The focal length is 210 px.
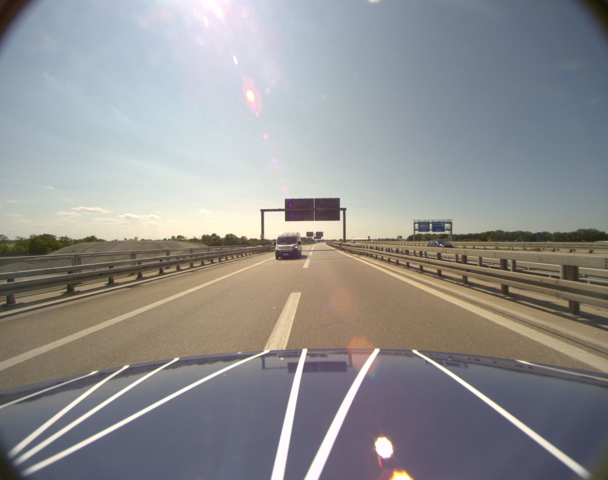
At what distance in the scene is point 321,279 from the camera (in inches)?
356

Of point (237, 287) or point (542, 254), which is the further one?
point (542, 254)

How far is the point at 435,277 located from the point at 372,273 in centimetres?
280

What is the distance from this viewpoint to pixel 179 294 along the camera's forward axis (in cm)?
719

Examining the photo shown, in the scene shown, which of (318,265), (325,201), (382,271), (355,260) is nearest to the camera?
(382,271)

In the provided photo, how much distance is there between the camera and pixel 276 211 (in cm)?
3847

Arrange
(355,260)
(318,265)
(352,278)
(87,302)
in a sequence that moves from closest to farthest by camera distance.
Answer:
(87,302), (352,278), (318,265), (355,260)

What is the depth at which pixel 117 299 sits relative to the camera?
675 centimetres

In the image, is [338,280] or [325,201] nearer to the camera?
[338,280]

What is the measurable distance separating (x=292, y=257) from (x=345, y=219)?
71.9 feet

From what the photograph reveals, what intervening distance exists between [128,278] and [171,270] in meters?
2.62

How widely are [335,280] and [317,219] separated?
3044 centimetres

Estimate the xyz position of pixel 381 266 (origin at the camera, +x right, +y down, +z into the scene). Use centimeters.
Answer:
(443, 138, 1244)

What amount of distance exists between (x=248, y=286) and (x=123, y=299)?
3838 mm

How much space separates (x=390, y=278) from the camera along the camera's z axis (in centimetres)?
874

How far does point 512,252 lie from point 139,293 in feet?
103

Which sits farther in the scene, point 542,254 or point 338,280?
point 542,254

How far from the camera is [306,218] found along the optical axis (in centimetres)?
3887

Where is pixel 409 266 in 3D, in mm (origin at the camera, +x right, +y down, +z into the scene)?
(4465, 1038, 9141)

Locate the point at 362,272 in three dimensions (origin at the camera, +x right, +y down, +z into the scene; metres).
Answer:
(2.91, 1.51, 10.82)

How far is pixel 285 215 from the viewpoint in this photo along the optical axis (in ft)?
128

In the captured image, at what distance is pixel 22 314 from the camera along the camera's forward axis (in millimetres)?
5239

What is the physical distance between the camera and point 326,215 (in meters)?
38.7
